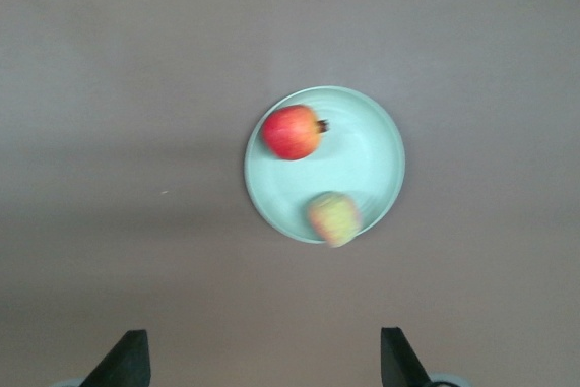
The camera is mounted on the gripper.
Find the true width of the pale peach-like fruit near x=333, y=218. I need it in cm. Answer in a sentence.
Measured across, the pale peach-like fruit near x=333, y=218 comes to 6.7 centimetres.
Let me know the depth of the pale green plate near x=375, y=156. I need it in cm. Answer in a sentence.
The distance between the camera and the pale green plate near x=375, y=156 comes out to 58.1 centimetres.
Straight-line distance, the pale green plate near x=375, y=156 to the round red fruit near x=291, y=132? I need it in cm. Answer in a sentence.
The distance from the pale green plate near x=375, y=156 to the round red fruit near x=291, y=132 is 14.0 centimetres.
distance camera the round red fruit near x=291, y=132
I need it in cm. Answer in a sentence.
In this image, the depth of the round red fruit near x=291, y=132 is roughly 52.2 centimetres.
